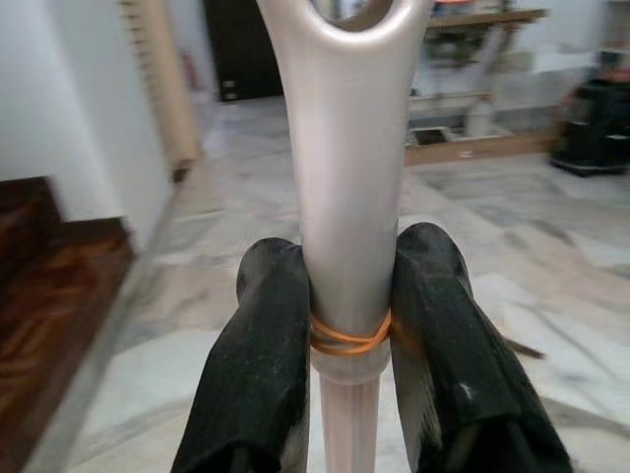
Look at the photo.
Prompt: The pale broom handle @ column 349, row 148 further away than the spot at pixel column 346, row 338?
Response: Nope.

